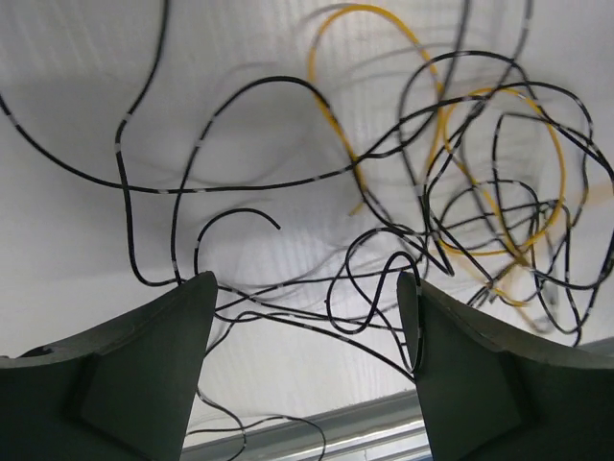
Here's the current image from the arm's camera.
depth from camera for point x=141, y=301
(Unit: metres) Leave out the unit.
0.168
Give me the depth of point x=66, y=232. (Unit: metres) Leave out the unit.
0.144
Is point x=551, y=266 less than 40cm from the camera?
Yes
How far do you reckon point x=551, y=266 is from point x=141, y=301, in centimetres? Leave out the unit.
21.4
